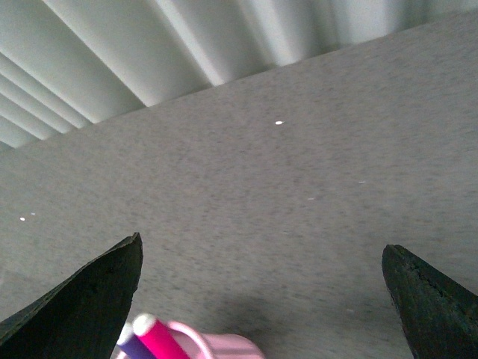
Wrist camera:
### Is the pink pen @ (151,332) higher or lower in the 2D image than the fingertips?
lower

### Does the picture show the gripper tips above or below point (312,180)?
below

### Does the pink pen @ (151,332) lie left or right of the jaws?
left

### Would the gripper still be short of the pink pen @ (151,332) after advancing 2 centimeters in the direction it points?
yes

